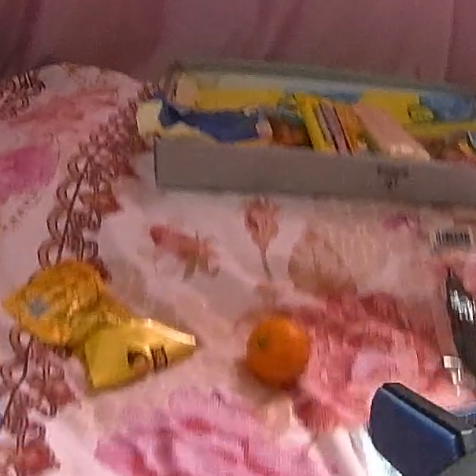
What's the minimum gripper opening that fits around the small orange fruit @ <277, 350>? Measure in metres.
Approximately 0.037 metres
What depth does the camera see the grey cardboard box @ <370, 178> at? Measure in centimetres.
Approximately 39.3 centimetres
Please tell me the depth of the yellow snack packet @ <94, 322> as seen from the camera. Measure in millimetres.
Approximately 328 millimetres
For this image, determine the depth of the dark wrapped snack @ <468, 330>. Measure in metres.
Approximately 0.334 metres
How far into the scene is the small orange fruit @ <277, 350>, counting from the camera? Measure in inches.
Approximately 12.3 inches
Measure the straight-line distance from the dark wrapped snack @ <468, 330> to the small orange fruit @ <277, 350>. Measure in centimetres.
Approximately 13.0 centimetres
